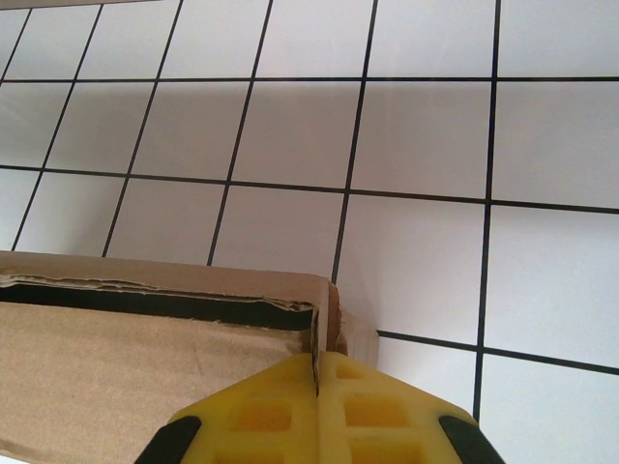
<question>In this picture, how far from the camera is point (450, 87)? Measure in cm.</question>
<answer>29.5</answer>
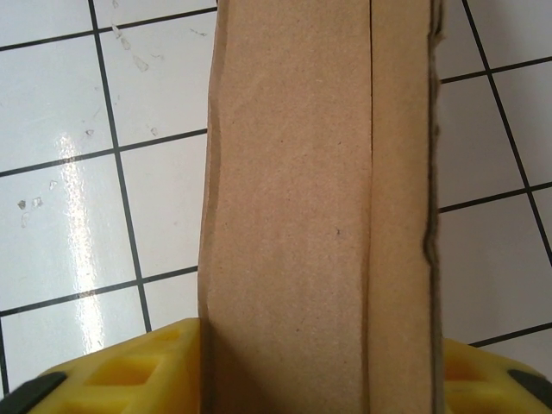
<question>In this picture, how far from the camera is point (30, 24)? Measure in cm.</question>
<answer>26.6</answer>
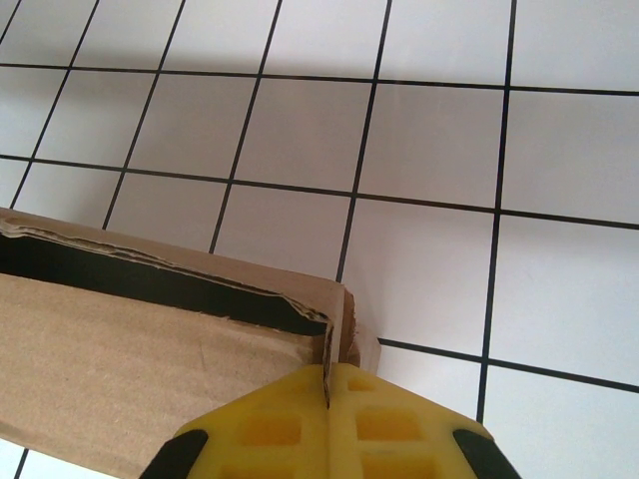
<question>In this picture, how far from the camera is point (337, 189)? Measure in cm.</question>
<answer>29.5</answer>
